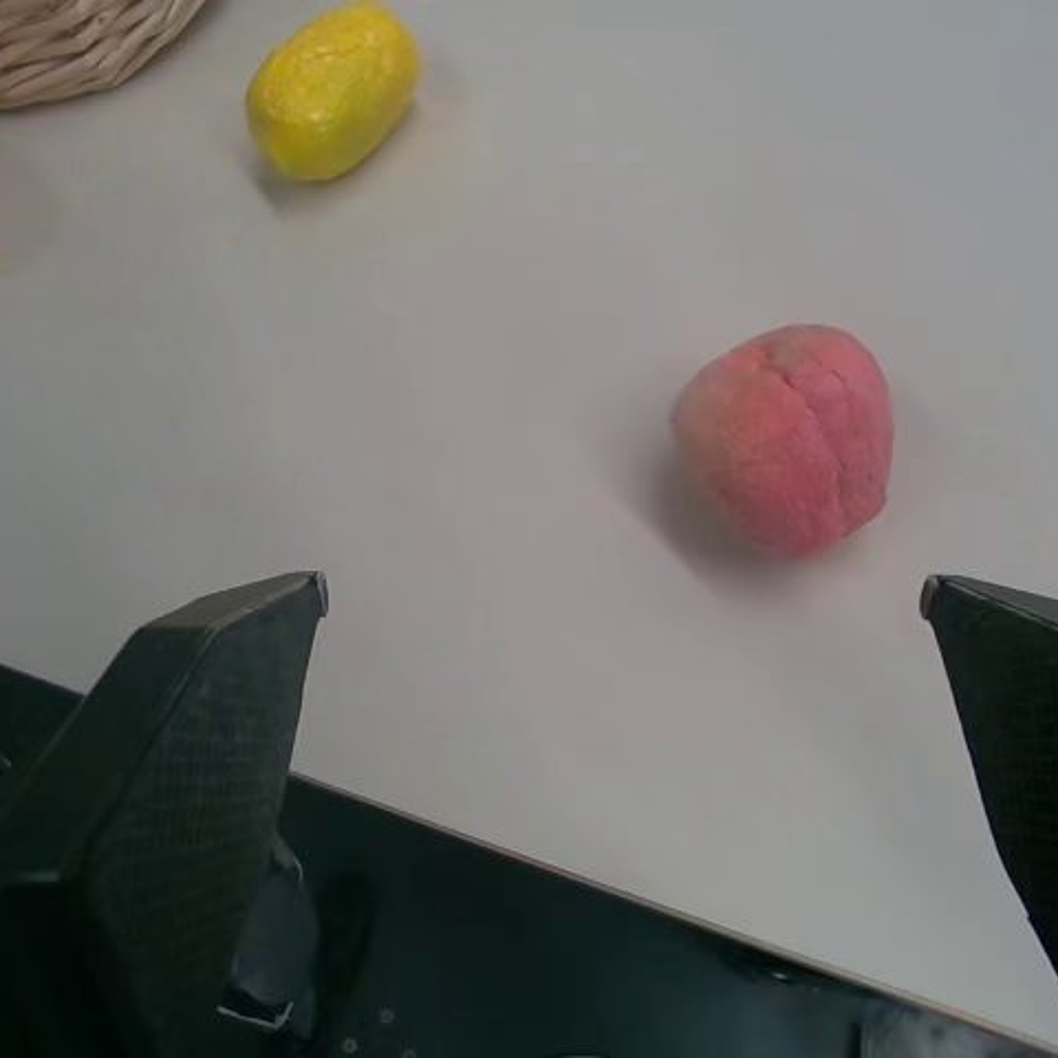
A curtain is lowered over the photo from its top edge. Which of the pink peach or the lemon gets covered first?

the lemon

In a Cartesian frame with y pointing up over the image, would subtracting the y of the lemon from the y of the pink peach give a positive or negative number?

negative

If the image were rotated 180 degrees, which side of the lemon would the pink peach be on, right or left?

left

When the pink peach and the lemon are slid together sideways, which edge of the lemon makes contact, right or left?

right

